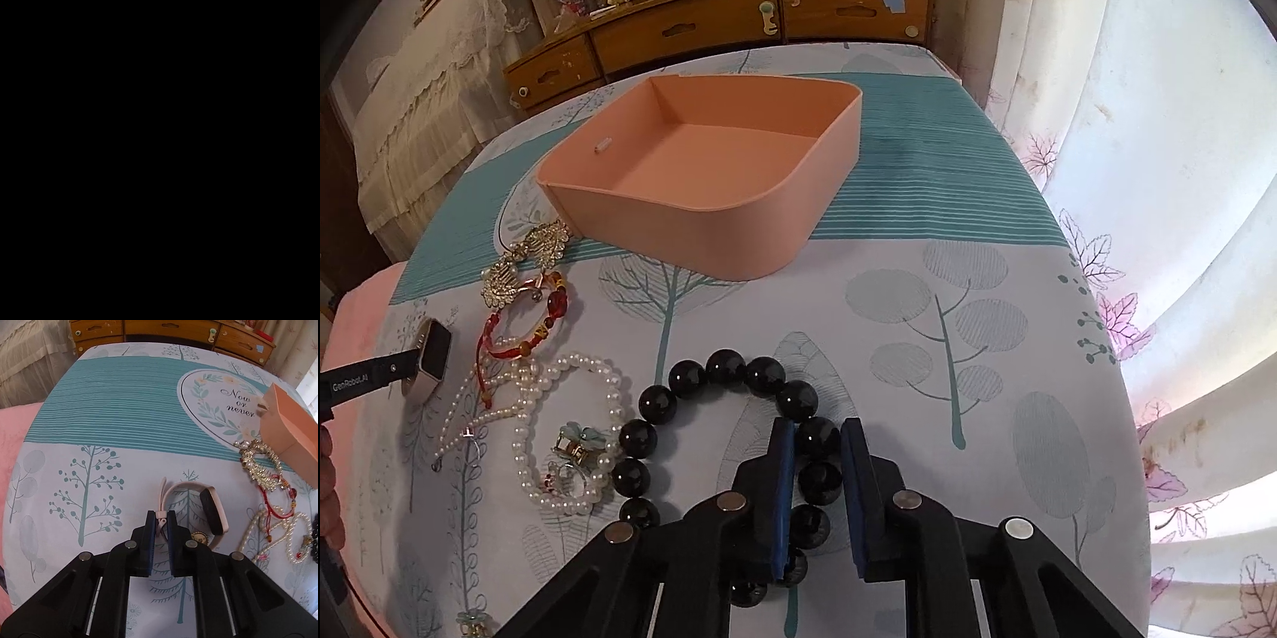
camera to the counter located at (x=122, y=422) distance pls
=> 16.8 centimeters.
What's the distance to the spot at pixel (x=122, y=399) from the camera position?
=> 18.1 centimeters.
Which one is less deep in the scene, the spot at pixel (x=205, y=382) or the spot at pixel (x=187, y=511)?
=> The spot at pixel (x=187, y=511).
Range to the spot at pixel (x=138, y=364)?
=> 21.7 centimeters.
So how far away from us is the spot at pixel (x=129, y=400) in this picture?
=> 18.1 centimeters.
